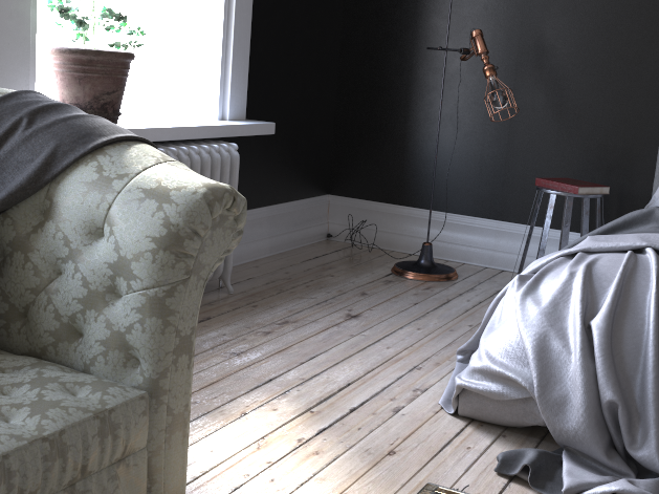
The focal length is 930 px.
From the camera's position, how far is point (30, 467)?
2.10m

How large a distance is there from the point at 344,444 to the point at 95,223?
4.00ft

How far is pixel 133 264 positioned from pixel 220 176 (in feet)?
8.17

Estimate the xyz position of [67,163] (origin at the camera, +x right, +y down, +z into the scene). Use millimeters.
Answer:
(-720, -232, 2618)

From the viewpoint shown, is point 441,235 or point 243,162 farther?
point 441,235

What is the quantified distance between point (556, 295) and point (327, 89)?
11.6 feet

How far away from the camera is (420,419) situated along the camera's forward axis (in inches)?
139

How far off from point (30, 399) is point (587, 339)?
1.84 m

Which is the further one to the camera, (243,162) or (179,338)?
(243,162)

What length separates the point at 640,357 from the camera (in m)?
3.14

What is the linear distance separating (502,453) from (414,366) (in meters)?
1.06

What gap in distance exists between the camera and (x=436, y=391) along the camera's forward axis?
3822 millimetres

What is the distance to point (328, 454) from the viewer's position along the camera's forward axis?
10.3 ft

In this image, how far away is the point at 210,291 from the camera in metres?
5.16

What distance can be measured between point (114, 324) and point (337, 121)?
4399 mm

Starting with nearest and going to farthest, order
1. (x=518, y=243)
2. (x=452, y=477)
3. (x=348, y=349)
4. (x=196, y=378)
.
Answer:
(x=452, y=477), (x=196, y=378), (x=348, y=349), (x=518, y=243)

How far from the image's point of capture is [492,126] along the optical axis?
619cm

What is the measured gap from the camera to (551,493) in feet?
9.55

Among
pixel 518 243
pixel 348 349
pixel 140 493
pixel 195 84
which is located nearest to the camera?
pixel 140 493

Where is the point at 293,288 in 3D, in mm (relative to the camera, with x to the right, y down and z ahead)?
(-201, 239, 5339)

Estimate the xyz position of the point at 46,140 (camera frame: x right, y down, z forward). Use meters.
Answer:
(-0.79, -0.30, 2.65)

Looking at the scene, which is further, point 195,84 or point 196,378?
point 195,84

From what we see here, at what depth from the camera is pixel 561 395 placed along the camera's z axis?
315cm
